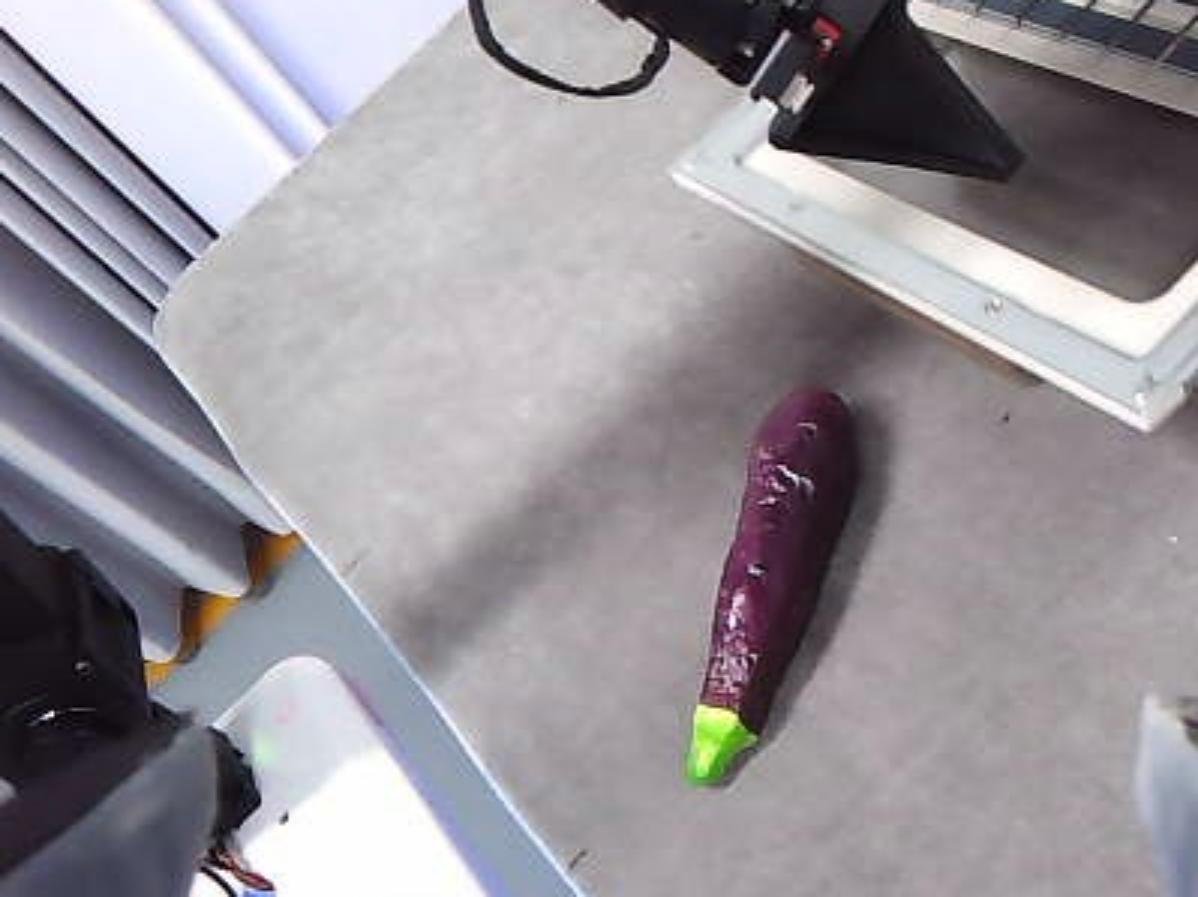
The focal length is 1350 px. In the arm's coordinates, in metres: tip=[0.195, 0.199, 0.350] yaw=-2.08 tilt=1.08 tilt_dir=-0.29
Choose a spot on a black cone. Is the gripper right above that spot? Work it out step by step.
Black cone: pixel (929, 112)
Where the gripper would land: below the picture
Error right in the picture ~ 0.013 m
Error up in the picture ~ 0.329 m
Picture right, in the arm's axes = (cos(yaw), sin(yaw)) = (cos(-2.08), sin(-2.08)) = (-0.487, -0.873)
Picture up, in the arm's axes = (-sin(yaw), cos(yaw)) = (0.873, -0.487)
Move = error right * picture right + error up * picture up = 0.013 * (-0.487, -0.873) + 0.329 * (0.873, -0.487) = (0.281, -0.172) m
New position = tip + move = (0.195, 0.199) + (0.281, -0.172) = (0.476, 0.027) m
Length of the move = sqrt(0.281**2 + (-0.172)**2) = 0.329 m
Lined up (within 0.02 m)? 0.329 >= 0.02, so no
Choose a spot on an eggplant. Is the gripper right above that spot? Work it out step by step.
Eggplant: pixel (776, 535)
Where the gripper would land: below the picture
Error right in the picture ~ -0.085 m
Error up in the picture ~ 0.253 m
Picture right, in the arm's axes = (cos(yaw), sin(yaw)) = (cos(-2.08), sin(-2.08)) = (-0.487, -0.873)
Picture up, in the arm's axes = (-sin(yaw), cos(yaw)) = (0.873, -0.487)
Move = error right * picture right + error up * picture up = -0.085 * (-0.487, -0.873) + 0.253 * (0.873, -0.487) = (0.262, -0.049) m
New position = tip + move = (0.195, 0.199) + (0.262, -0.049) = (0.457, 0.150) m
Length of the move = sqrt(0.262**2 + (-0.049)**2) = 0.267 m
Lined up (within 0.02 m)? 0.267 >= 0.02, so no
